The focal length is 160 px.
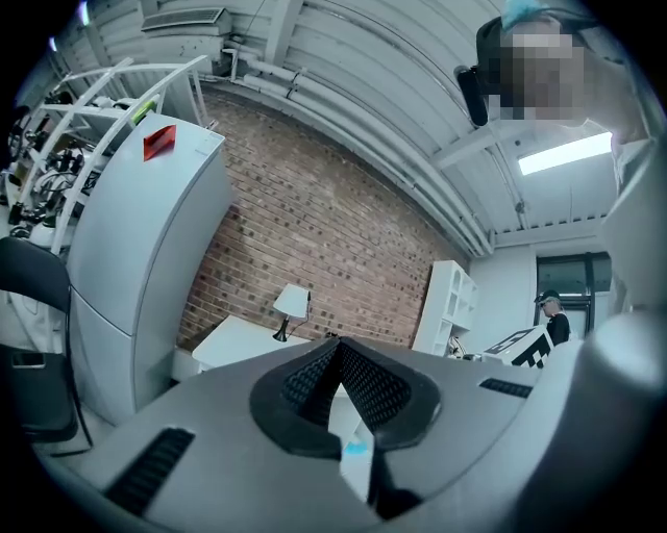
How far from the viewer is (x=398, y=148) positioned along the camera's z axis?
1247 millimetres

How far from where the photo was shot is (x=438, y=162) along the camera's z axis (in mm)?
1291

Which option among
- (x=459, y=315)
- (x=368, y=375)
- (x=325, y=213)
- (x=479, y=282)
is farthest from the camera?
(x=479, y=282)

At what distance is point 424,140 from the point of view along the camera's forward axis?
1322 mm

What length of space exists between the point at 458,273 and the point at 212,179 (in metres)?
2.32

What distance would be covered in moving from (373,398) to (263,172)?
1412 millimetres

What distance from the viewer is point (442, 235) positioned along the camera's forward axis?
6.713 feet

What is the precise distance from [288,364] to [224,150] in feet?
5.12

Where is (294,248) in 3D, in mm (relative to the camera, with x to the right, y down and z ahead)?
(-312, -118, 1158)

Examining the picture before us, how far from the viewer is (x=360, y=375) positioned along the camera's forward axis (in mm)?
83

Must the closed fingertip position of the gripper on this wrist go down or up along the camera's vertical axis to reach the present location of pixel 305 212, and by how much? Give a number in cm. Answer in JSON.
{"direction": "up", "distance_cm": 46.1}

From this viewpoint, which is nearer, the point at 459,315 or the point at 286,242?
the point at 286,242

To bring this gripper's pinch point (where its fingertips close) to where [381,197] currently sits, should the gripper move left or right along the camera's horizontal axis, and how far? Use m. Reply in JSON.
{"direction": "right", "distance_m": 0.480}

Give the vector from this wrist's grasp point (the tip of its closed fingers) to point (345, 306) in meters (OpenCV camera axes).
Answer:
(0.073, 0.310, 1.198)

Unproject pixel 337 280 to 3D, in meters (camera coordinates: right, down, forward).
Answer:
(0.010, 0.137, 1.289)

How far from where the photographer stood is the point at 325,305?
1.24 metres

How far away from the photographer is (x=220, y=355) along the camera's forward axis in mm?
479

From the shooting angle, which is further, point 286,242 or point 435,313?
point 435,313

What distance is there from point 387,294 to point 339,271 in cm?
57.8

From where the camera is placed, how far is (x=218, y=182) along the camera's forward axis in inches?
24.34

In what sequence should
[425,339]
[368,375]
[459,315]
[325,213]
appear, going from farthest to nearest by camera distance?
[459,315]
[425,339]
[325,213]
[368,375]

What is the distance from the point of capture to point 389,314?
1.51 metres

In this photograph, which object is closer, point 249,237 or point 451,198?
point 249,237

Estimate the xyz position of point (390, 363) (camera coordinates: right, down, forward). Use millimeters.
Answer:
(27, 51, 69)

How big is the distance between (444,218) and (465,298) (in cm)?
110.2

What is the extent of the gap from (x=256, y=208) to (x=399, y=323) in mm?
1721

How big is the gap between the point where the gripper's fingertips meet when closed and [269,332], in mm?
1066
